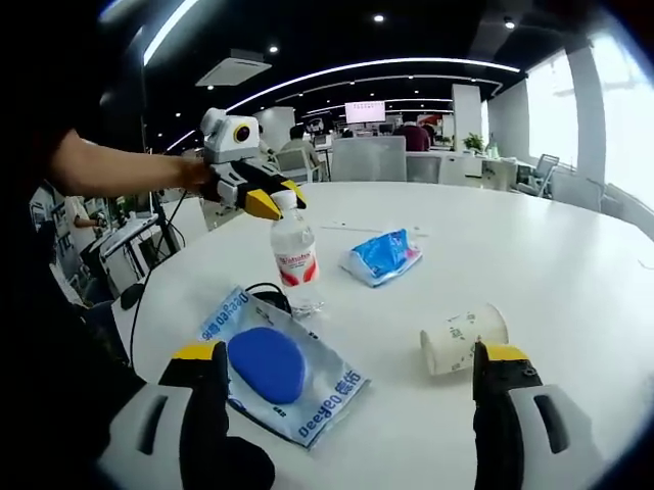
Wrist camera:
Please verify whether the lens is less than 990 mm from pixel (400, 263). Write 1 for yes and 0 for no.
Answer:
1
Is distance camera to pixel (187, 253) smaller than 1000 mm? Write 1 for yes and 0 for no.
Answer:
1
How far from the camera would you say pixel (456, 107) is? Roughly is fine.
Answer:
3746 mm
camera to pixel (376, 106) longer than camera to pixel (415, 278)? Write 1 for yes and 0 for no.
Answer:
1
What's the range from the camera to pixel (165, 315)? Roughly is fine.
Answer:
319 mm
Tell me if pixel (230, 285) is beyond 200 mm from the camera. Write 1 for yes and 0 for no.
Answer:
1
